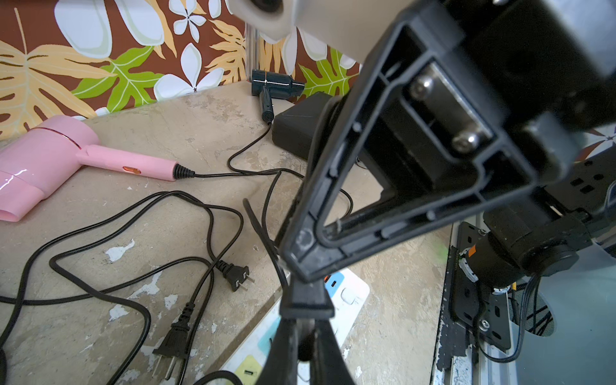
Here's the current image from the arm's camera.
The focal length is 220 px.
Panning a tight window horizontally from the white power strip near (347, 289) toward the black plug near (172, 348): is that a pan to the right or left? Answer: left
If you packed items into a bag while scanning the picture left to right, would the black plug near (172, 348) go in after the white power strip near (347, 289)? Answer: no
